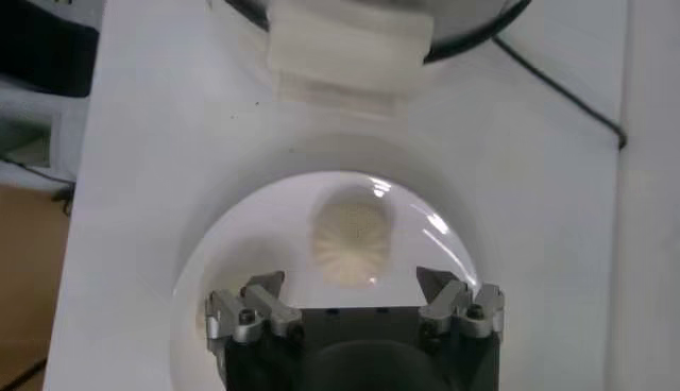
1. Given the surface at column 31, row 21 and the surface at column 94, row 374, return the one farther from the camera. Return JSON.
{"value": "surface at column 31, row 21"}
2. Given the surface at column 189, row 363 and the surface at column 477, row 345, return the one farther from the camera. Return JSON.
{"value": "surface at column 189, row 363"}
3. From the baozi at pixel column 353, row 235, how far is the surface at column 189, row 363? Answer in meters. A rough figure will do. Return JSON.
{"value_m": 0.19}
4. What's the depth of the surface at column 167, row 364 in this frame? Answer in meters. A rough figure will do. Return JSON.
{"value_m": 0.34}
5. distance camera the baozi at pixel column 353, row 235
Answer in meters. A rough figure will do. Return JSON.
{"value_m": 0.35}
